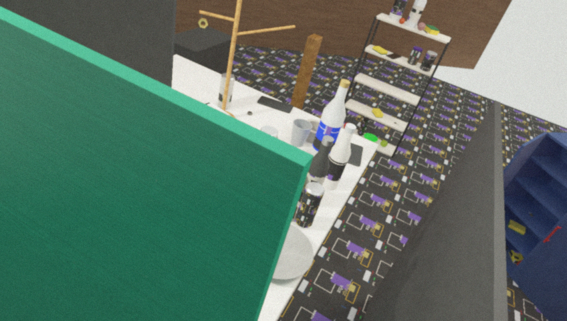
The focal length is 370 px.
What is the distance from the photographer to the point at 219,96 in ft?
4.765

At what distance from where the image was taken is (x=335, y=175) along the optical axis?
3.884ft

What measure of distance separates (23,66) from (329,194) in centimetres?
93.2

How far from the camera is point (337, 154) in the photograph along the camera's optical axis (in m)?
1.141

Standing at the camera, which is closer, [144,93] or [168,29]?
[144,93]

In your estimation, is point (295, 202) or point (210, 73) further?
point (210, 73)

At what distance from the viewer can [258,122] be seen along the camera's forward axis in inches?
57.55

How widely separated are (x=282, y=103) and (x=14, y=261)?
3.693 ft

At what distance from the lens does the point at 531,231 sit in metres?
2.463

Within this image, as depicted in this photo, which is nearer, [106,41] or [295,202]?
[295,202]

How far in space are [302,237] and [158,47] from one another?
70.0 centimetres

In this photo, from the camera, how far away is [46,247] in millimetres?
597

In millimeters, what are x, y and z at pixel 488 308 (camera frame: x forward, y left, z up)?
(564, -308, -223)

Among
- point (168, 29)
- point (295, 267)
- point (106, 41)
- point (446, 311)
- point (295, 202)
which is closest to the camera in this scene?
point (295, 202)

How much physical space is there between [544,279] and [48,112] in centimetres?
257.3

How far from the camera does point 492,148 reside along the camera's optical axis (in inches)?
39.14

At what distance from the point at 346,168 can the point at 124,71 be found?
1.066 meters

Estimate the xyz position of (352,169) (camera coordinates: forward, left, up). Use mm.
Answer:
(1346, -246, -32)

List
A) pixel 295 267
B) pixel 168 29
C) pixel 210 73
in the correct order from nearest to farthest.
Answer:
1. pixel 295 267
2. pixel 168 29
3. pixel 210 73

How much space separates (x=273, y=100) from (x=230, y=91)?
0.779ft

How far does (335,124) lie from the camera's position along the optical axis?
1244mm

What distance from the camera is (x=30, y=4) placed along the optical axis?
86.0 cm

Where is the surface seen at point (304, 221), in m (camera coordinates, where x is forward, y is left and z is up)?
(1.038, -0.058, -0.169)
